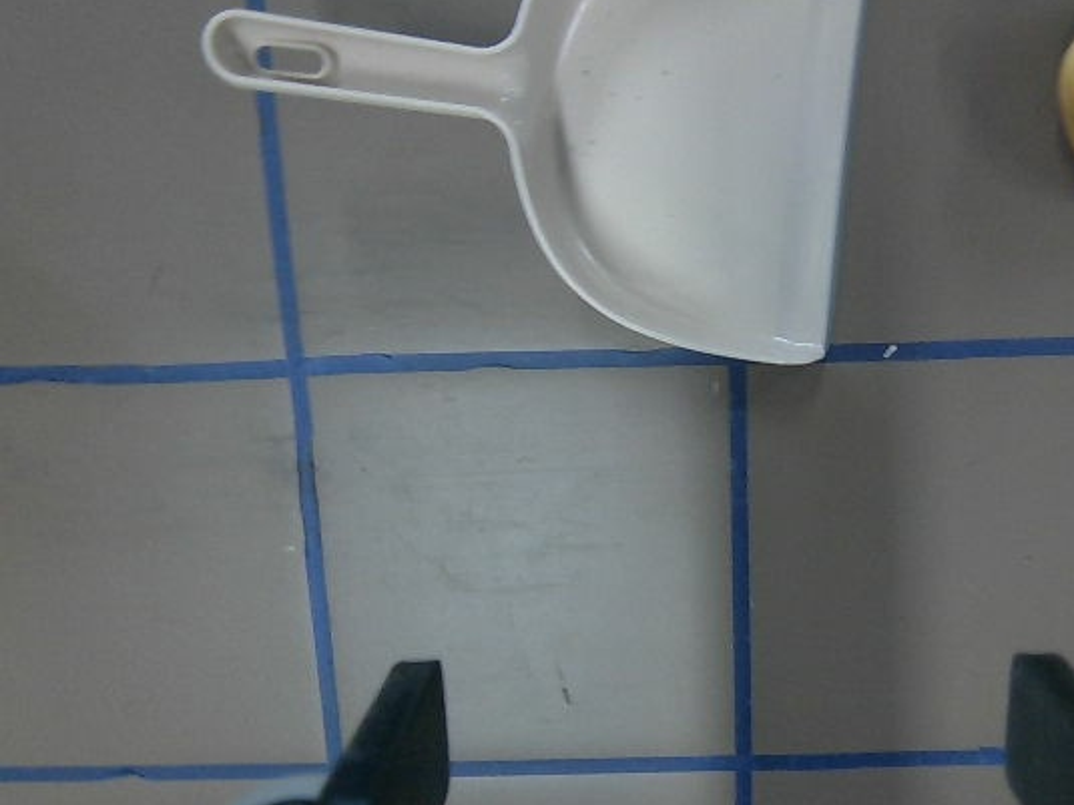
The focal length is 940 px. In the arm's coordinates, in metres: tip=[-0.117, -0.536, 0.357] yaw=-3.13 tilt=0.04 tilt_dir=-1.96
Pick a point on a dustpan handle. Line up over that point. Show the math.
Dustpan handle: pixel (342, 63)
Going straight down, the gripper lands at: (684, 398)
Offset right in the image ≈ -0.148 m
Offset up in the image ≈ 0.158 m
Image right, in the arm's axes = (cos(yaw), sin(yaw)) = (cos(-3.13), sin(-3.13)) = (-1.000, -0.012)
Image up, in the arm's axes = (-sin(yaw), cos(yaw)) = (0.012, -1.000)
Move = offset right × image right + offset up × image up = -0.148 × (-1.000, -0.012) + 0.158 × (0.012, -1.000) = (0.150, -0.156) m
New position = tip + move = (-0.117, -0.536) + (0.150, -0.156) = (0.033, -0.692) m
Length of the move = √(0.150² + (-0.156)²) = 0.216 m
Already lined up (within 0.02 m)? 0.216 ≥ 0.02, so no
